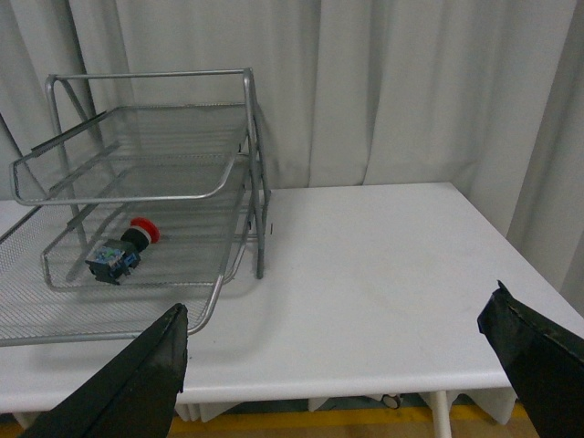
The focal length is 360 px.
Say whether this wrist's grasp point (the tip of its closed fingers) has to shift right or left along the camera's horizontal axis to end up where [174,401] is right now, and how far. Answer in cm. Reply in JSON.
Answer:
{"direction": "left", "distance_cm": 3.7}

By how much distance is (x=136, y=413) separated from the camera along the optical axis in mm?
73

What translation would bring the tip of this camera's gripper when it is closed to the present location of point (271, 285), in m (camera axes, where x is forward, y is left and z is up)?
(0.404, 0.037, -0.063)

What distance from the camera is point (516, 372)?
87 mm

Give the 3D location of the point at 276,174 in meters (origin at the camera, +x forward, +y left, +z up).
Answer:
(0.738, 0.033, 0.099)

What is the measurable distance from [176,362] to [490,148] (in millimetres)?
751

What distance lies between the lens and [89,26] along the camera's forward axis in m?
0.570

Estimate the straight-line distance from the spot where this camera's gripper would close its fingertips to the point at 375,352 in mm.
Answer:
339

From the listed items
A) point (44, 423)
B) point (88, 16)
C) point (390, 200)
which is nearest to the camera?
point (44, 423)

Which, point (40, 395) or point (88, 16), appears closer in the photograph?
point (40, 395)

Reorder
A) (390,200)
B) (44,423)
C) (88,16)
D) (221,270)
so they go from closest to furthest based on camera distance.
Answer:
(44,423), (221,270), (88,16), (390,200)

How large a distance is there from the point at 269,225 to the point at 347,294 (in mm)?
206

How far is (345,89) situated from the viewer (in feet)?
2.105

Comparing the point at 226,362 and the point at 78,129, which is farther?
the point at 78,129

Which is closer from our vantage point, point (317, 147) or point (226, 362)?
point (226, 362)

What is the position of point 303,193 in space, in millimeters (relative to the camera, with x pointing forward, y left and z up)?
(732, -22, 59)

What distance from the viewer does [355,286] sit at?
1.643ft

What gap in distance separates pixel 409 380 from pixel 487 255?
277 millimetres

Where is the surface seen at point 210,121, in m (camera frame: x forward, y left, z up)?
(0.665, 0.150, 0.186)

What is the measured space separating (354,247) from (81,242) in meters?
0.400

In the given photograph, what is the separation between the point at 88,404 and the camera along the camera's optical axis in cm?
6.5

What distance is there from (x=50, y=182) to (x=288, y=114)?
0.397 m

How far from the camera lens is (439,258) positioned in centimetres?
55.1

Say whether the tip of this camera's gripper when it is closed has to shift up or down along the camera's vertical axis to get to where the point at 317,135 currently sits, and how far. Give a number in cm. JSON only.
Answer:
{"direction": "up", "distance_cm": 18.8}

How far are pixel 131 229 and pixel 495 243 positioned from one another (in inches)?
21.30

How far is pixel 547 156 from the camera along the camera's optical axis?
2.337ft

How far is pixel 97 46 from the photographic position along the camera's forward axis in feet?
1.918
